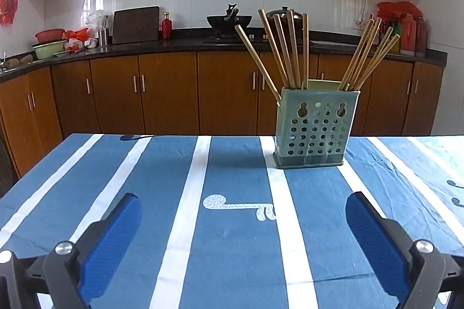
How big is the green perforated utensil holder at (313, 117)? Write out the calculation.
True size ≈ 15.4 cm
Opposite edges: (313, 166), (320, 80)
Size in pixels = √((320 - 313)² + (166 - 80)²) = 86 px
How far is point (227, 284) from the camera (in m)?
0.211
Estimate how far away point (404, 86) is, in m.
1.546
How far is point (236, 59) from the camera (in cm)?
144.5
